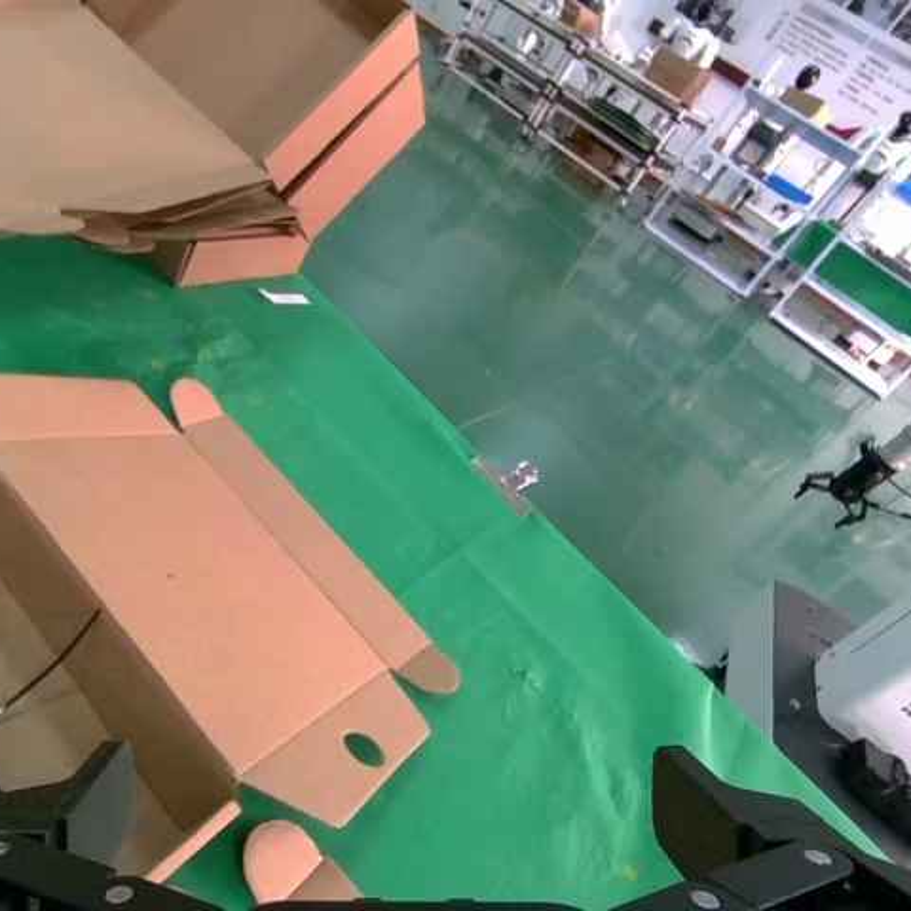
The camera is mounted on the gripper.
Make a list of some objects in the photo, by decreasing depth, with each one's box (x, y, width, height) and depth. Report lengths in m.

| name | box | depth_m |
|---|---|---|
| metal shelf rack | [444, 0, 264, 207] | 5.560 |
| metal shelf rack | [645, 82, 239, 214] | 5.259 |

